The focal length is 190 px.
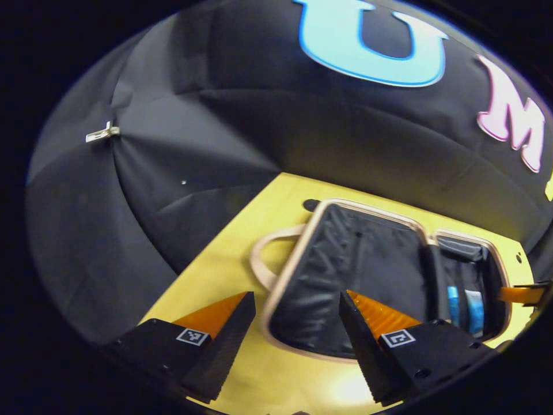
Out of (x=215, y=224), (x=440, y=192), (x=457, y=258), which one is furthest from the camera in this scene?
(x=215, y=224)

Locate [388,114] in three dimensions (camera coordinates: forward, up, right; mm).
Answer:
(273, 212, 209)

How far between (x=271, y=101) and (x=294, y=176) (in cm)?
27.1

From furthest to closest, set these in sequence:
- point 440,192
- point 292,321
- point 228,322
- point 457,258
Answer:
1. point 440,192
2. point 457,258
3. point 292,321
4. point 228,322

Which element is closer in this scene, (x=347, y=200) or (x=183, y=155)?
(x=347, y=200)

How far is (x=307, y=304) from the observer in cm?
20.9

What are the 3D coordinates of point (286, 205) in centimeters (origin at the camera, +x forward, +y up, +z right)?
(45.5, 0.6, 2.3)

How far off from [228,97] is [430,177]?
0.543 metres

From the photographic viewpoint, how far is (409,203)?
1.465 ft

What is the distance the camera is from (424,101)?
21.1 centimetres

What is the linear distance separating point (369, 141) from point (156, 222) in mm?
639

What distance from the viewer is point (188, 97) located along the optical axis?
376 mm

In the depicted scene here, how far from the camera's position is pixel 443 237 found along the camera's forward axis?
26.9 centimetres

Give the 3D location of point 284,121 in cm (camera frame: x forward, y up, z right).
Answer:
(39.2, 22.5, 1.1)

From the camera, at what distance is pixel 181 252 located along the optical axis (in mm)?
496

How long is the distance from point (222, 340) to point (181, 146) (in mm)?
513

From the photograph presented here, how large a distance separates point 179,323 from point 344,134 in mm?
436

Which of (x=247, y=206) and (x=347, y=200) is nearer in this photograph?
(x=347, y=200)

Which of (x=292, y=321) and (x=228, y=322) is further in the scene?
(x=292, y=321)

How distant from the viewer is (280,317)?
0.192 meters

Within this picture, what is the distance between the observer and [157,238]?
49.2cm

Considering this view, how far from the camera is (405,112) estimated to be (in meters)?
0.250

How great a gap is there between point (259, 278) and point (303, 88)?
1.329 feet
